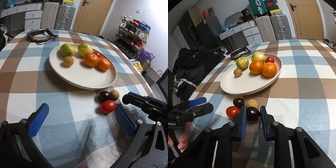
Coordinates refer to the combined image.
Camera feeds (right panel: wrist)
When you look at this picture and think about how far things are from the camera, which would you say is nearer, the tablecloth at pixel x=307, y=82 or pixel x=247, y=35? the tablecloth at pixel x=307, y=82
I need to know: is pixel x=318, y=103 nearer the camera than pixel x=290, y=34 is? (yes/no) yes
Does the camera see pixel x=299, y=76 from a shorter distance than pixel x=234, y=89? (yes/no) yes
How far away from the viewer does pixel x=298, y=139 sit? 2.0 inches
